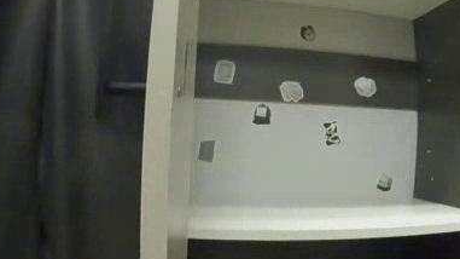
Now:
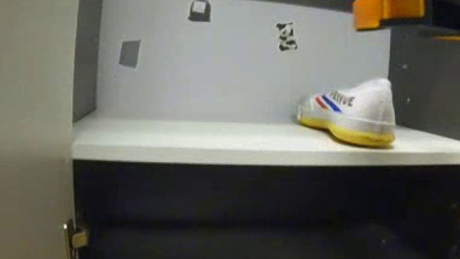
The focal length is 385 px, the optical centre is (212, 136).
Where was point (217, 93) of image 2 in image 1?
[278, 180]
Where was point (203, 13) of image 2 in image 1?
[264, 117]
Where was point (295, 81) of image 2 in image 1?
[340, 171]
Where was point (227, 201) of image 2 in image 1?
out of view
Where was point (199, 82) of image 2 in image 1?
[263, 171]
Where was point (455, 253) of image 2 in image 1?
out of view
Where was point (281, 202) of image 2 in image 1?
out of view
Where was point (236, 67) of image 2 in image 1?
[292, 158]
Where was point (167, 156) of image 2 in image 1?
[254, 234]
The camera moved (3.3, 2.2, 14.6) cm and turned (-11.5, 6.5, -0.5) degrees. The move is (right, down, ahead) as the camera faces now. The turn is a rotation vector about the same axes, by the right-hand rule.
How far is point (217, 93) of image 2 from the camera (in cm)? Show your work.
Same point in image 1: (278, 180)
Lens distortion: too large to triangulate
Estimated depth ≈ 58.4 cm
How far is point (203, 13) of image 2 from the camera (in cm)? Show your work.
Same point in image 1: (264, 117)
Lens distortion: too large to triangulate
Estimated depth ≈ 55.1 cm
